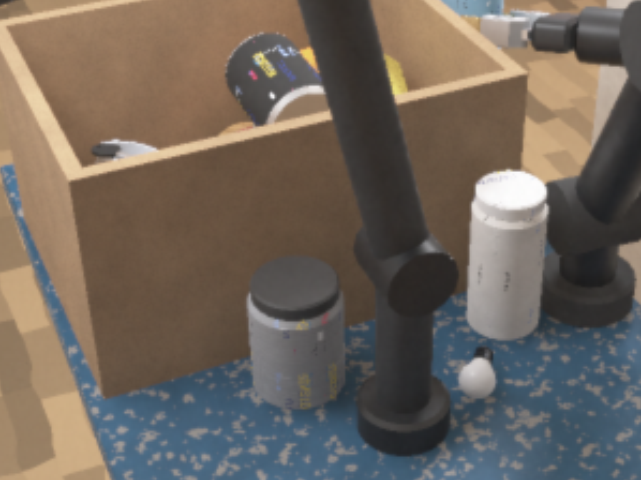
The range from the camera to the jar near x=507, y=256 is 1093 mm.
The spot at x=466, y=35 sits 1164 mm from the camera.
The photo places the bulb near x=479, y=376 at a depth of 1074 mm.
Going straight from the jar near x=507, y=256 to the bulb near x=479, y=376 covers 105 mm.
